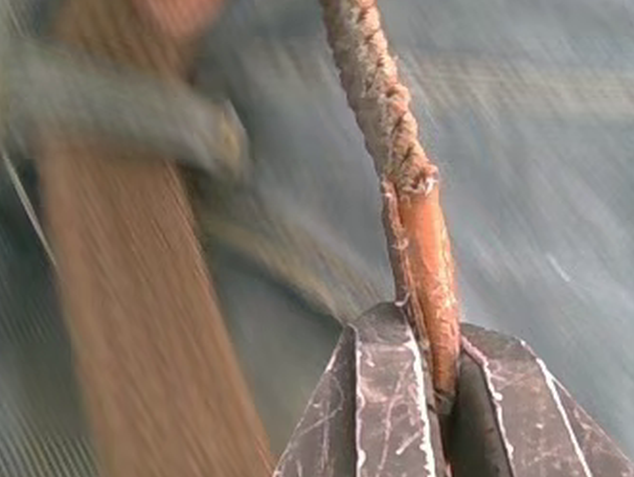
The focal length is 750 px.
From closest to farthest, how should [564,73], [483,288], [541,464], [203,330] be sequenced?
1. [541,464]
2. [203,330]
3. [483,288]
4. [564,73]

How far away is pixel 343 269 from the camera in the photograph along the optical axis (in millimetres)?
150

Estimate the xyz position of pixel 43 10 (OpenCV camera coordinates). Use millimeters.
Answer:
(-53, -45, 153)

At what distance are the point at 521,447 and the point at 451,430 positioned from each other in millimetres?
13

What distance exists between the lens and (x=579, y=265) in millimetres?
178

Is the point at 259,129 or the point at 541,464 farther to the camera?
the point at 259,129

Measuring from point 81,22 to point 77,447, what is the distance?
8.2cm

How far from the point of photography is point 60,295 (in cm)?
13.8

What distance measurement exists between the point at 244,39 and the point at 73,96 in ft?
0.12

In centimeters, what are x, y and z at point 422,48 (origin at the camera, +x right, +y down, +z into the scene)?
(2.5, -4.5, 17.9)

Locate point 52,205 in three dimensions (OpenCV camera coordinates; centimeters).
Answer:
(-4.8, -0.6, 14.2)

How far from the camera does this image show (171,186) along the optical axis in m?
0.15

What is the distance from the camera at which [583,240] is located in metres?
0.18

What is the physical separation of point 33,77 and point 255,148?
44 millimetres

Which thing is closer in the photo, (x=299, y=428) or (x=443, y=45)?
(x=299, y=428)

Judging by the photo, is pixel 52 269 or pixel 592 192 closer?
pixel 52 269

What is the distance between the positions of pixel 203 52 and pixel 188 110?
0.046 ft

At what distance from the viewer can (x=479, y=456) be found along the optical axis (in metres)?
0.07

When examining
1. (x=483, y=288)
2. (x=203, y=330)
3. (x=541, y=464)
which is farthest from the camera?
(x=483, y=288)

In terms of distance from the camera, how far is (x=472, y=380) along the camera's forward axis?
78 millimetres

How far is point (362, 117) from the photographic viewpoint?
10.4cm

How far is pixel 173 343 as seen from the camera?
0.452 feet

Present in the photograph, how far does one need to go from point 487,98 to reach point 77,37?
3.70 inches
